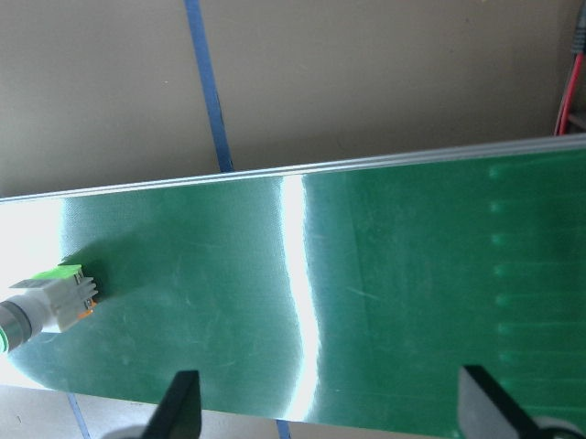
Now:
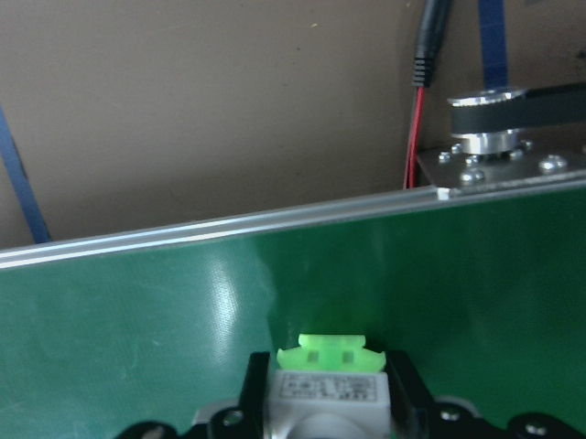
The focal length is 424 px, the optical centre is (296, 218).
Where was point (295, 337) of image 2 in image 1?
moved
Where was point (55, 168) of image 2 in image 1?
[247, 118]
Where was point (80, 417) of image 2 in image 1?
[262, 307]
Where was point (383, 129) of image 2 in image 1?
[537, 91]
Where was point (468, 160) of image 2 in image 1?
out of view
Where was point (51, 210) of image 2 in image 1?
[238, 152]
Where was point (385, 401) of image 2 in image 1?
moved
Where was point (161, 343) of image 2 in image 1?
[339, 249]
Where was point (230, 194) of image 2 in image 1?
[389, 145]
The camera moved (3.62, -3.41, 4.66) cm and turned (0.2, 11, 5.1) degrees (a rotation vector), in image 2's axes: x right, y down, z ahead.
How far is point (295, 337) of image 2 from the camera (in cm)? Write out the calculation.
Same point in image 1: it moved, so can't triangulate
Estimated depth ≈ 16.4 cm
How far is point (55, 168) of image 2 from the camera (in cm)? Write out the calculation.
Same point in image 1: (247, 118)
Lens distortion: small
With the camera's turn undone = (247, 118) rotated by (-0.2, -11, -5.1) degrees = (153, 124)
Disparity in x = 153 - 55 = 98 px
Pixels from centre = 153 - 296 = -143 px
Depth = (focal length * move right - pixels from centre * move ahead) / disparity = (424 * 3.62 - (-143) * 4.66) / 98 = (1534.88 - (-666.38)) / 98 = 2201.26 / 98 = 22.5 cm
